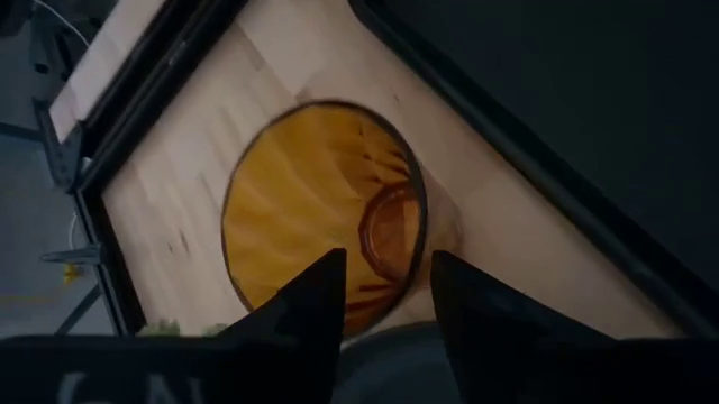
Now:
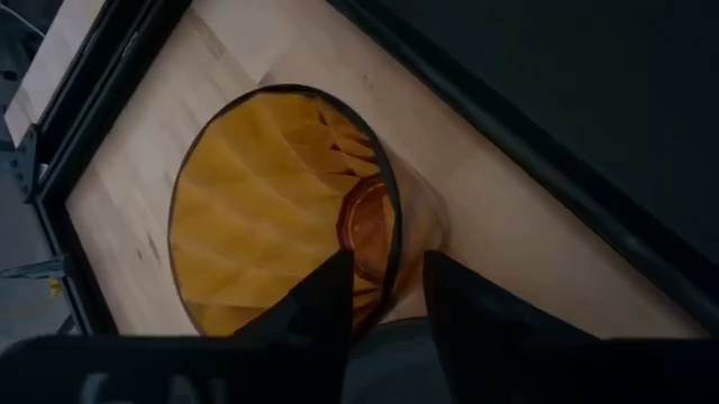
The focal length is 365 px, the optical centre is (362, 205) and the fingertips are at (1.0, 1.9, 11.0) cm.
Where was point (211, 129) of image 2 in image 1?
[266, 135]
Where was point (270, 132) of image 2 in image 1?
[315, 141]
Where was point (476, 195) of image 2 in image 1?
[493, 211]
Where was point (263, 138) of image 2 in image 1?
[308, 145]
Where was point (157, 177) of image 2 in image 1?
[193, 178]
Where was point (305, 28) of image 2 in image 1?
[342, 49]
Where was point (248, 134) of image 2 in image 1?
[297, 140]
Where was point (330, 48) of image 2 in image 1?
[365, 69]
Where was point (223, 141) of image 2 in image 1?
[275, 146]
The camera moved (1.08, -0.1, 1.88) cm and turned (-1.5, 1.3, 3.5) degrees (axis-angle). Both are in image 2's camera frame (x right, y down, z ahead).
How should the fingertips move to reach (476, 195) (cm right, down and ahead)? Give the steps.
Same point in image 1: (493, 211)
Lens distortion: small
Without the rotation = (493, 211) rotated by (1.5, -1.3, -3.5) degrees = (484, 194)
Disparity in x = 484 − 476 = 8 px, too small to triangulate
Estimated depth ≈ 18.9 cm
Right of the camera = (x − centre x) × depth ÷ focal length = (476 − 362) × 18.9 ÷ 365 = 5.9 cm
Down from the camera = (y − centre y) × depth ÷ focal length = (195 − 205) × 18.9 ÷ 365 = -0.5 cm
From the fingertips = (right, down, depth) − fingertips = (5.9, -0.5, 18.9) − (1.0, 1.9, 11.0) = (4.9, -2.4, 7.9) cm
Between the fingers? no
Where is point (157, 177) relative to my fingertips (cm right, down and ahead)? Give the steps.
Same point in image 1: (193, 178)
Lens distortion: small
Without the rotation = (193, 178) rotated by (1.5, -1.3, -3.5) degrees = (181, 179)
Disparity in x = 181 − 157 = 24 px
Pixels from centre = 181 − 362 = -181 px
Depth = (focal length × move right − pixels from centre × move ahead) ÷ disparity = (365 × 1.08 − (-181) × 1.88) ÷ 24 = (394.2 − (-340.28)) ÷ 24 = 734.48 ÷ 24 = 30.6 cm
Right of the camera = (x − centre x) × depth ÷ focal length = (157 − 362) × 30.6 ÷ 365 = -17.2 cm
Down from the camera = (y − centre y) × depth ÷ focal length = (177 − 205) × 30.6 ÷ 365 = -2.3 cm
From the fingertips = (right, down, depth) − fingertips = (-17.2, -2.3, 30.6) − (1.0, 1.9, 11.0) = (-18.2, -4.2, 19.6) cm
Between the fingers? no
